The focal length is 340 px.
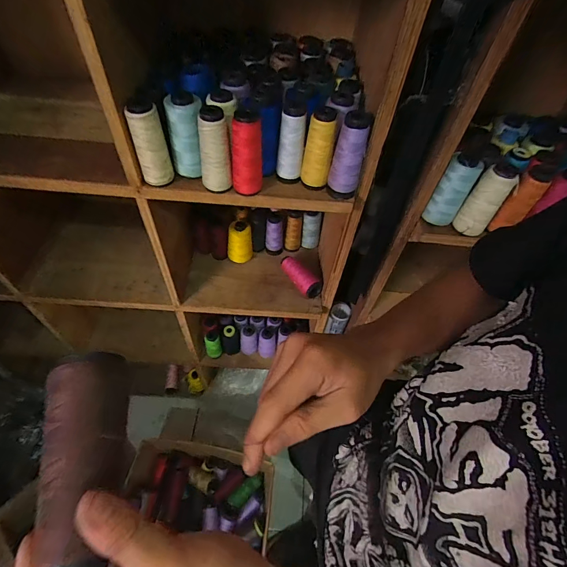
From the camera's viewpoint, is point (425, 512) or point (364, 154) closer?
point (425, 512)

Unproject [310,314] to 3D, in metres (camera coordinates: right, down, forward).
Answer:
(0.062, 0.071, 0.773)

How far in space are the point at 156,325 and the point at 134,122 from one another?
0.719 m

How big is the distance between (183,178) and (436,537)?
1.643 feet

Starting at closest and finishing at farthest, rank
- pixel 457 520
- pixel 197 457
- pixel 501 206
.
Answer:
pixel 457 520
pixel 501 206
pixel 197 457

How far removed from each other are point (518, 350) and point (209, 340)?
0.821 metres

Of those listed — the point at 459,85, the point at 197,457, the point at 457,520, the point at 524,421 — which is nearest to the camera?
the point at 524,421

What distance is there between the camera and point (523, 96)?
2.296ft

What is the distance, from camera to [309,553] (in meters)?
1.060

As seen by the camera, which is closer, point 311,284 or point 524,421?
point 524,421

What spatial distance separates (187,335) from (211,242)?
25.4cm

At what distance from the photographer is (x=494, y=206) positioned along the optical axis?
49.5 centimetres

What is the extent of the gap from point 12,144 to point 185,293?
0.394 meters

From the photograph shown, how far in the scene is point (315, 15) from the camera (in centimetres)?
54.8

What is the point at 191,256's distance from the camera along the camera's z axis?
802 millimetres

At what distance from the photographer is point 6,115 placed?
1.826 feet

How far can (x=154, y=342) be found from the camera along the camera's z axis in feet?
3.360

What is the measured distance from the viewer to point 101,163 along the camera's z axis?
1.664ft

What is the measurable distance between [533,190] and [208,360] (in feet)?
2.839

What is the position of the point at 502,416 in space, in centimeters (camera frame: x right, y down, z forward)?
(12.9, 7.9, 20.0)

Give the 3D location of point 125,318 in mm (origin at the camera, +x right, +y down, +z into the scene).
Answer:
(-456, 101, 969)

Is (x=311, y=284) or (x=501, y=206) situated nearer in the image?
(x=501, y=206)

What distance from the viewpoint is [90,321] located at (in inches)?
36.07
